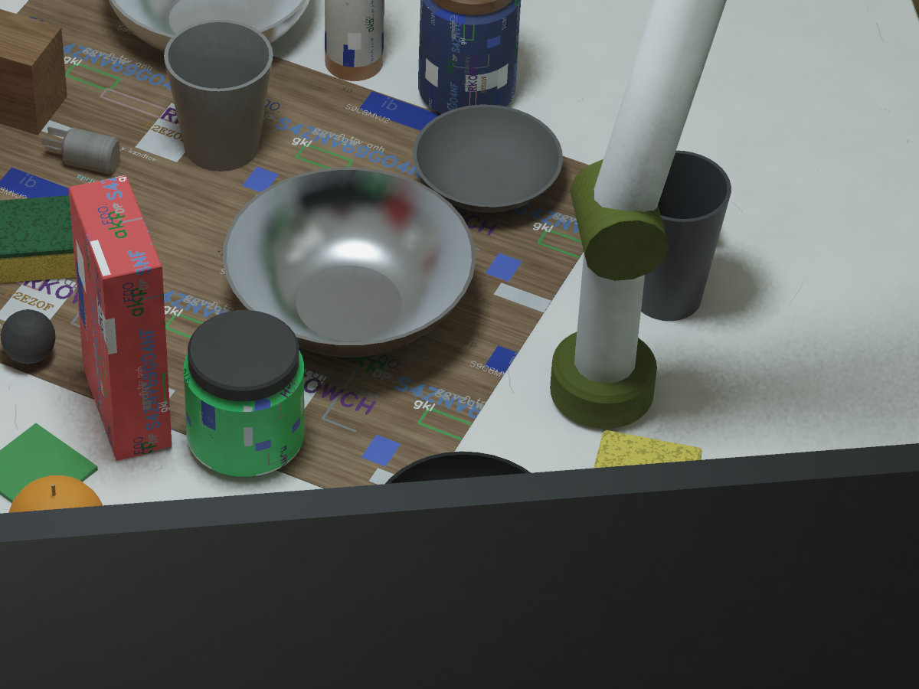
How far off is the jar @ (244,393) from whoever took this picture? Tell me briefly. Roughly 2.10 m.
How far into the scene is the bowl @ (350,259), counting from the camera? Tell me briefly. 2.31 m or so.
Along the viewing direction, how far away is the surface at (486,189)? Tell me briefly. Maybe 2.37 m.
Please report the distance between the lens and the cup @ (687,236). Tell me briefly. Depth: 2.21 m.
Camera distance of the surface at (356,301)? Tell me briefly. Roughly 2.28 m.
Compared with the surface at (326,527), is the surface at (310,270) closer to the camera? Reply YES or NO. NO
How far are the jar @ (244,393) and the cup @ (687,236) from each other? Tell me briefly. The distance is about 0.35 m.
